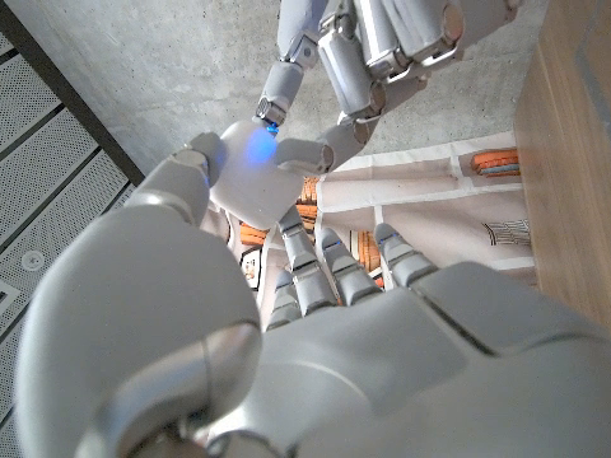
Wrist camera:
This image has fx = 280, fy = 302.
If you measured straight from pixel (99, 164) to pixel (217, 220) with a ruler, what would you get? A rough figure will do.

Approx. 76 cm.

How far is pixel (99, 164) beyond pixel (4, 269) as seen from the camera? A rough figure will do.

Approx. 30 cm.

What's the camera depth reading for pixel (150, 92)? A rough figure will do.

Approx. 100 cm.

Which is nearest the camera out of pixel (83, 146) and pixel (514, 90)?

Pixel (514, 90).

